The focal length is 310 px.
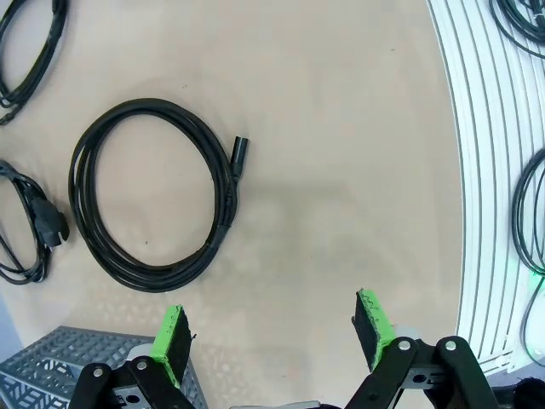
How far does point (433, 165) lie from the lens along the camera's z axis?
0.784 ft

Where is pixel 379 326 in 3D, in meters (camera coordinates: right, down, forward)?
(0.038, 0.040, 0.106)

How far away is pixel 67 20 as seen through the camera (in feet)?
0.76

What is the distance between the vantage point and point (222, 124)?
24.6 cm

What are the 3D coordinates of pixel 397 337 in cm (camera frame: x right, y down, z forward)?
(4.2, 4.1, 9.8)

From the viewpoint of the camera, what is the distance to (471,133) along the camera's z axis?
378 millimetres

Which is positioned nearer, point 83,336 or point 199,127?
point 199,127

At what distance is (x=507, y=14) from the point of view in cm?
31.5

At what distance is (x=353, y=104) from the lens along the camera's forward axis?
0.23 metres

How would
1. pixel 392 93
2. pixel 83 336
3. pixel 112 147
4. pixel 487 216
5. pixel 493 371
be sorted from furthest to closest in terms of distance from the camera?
pixel 493 371 → pixel 487 216 → pixel 83 336 → pixel 112 147 → pixel 392 93

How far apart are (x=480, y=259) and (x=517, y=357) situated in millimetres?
278

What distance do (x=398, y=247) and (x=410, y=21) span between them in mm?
203

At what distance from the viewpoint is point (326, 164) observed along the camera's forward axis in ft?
0.81

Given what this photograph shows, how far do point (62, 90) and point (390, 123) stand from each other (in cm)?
32.7

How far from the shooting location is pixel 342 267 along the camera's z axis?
0.865 ft

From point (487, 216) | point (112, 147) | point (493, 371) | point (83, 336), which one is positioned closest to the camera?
point (112, 147)

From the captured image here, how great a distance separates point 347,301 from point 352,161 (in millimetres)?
125

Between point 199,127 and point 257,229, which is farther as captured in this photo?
point 257,229

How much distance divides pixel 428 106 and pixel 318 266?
170mm

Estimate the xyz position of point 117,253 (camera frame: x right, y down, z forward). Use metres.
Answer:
(-0.158, 0.032, 0.273)

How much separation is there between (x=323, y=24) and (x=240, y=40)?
0.07 m

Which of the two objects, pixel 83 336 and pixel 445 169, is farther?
pixel 83 336

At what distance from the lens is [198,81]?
0.24 m
